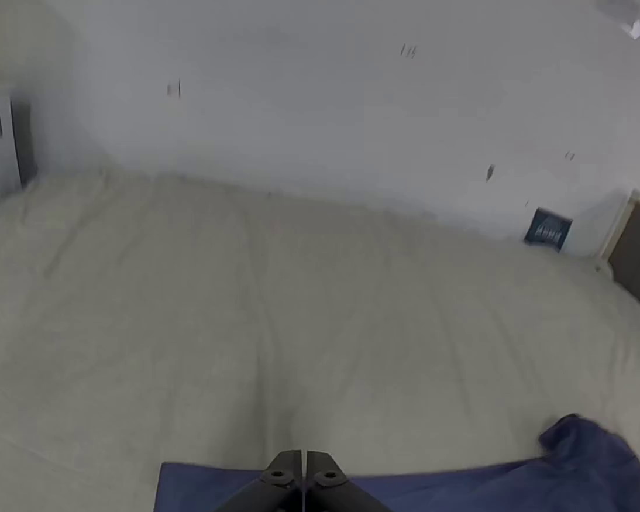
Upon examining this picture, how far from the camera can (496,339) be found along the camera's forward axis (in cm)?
48.9

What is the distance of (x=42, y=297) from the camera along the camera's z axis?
38.1 cm

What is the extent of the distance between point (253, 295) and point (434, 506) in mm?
358

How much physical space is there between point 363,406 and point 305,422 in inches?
2.79

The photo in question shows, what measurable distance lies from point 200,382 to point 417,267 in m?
0.473

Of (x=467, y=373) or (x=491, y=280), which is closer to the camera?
(x=467, y=373)

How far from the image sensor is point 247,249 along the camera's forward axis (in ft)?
1.917

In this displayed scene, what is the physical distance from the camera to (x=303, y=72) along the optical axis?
33.38 inches

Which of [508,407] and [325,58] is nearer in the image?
[508,407]

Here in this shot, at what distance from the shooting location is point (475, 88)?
83.4cm

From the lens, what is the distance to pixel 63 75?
81.3 cm

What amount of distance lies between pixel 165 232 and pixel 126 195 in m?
0.245

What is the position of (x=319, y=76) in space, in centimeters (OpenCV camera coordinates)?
(0.1, -50.2, 85.1)

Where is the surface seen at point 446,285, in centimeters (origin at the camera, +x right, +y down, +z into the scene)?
(24.2, 5.1, 61.0)

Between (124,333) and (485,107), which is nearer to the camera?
(124,333)

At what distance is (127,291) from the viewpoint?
1.412 feet

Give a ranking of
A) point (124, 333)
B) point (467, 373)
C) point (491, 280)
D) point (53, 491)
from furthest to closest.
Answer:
point (491, 280) > point (467, 373) > point (124, 333) > point (53, 491)

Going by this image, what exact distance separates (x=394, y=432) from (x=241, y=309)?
0.830ft

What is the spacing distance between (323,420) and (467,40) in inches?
39.31

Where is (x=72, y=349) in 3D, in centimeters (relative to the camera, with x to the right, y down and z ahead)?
(-30.2, 10.3, 32.1)

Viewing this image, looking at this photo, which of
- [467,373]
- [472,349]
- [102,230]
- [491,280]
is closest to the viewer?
[467,373]

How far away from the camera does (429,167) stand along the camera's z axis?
3.148 ft

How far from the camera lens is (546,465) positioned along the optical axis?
290 mm
